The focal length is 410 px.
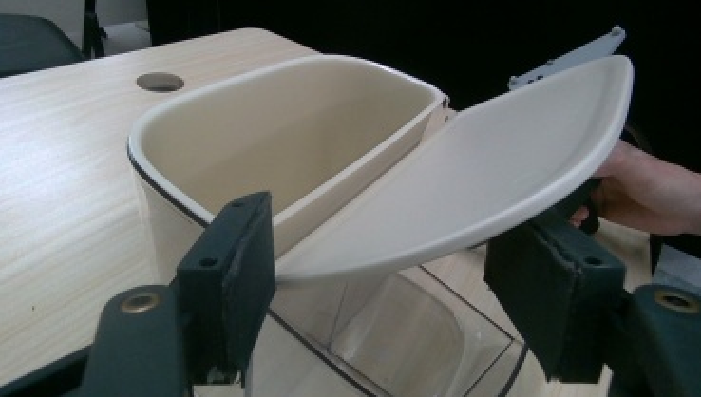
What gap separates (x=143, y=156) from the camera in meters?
0.131

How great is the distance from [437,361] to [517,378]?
0.051 metres

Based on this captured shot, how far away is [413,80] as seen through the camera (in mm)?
227

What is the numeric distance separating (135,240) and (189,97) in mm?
153

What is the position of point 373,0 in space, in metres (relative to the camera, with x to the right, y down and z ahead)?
(0.049, -0.430, 0.892)

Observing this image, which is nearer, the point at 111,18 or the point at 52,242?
the point at 52,242

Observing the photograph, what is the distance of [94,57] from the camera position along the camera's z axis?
97.4 cm

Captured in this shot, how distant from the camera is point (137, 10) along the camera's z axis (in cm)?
167.0

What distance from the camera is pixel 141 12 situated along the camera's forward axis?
66.34 inches

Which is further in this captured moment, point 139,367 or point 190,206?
point 190,206

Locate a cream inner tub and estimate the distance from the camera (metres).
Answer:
(291, 139), 0.230 metres

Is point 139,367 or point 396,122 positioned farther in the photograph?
point 396,122

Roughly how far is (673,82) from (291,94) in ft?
2.311

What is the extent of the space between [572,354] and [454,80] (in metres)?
0.843

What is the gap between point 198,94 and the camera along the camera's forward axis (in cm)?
16.9

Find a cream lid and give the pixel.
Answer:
(481, 175)

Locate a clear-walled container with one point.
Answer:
[386,346]

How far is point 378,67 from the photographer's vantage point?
23.4 centimetres

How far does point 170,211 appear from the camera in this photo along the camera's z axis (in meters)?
0.124

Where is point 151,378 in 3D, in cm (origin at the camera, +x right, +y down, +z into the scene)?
(-2.5, 2.2, 5.1)
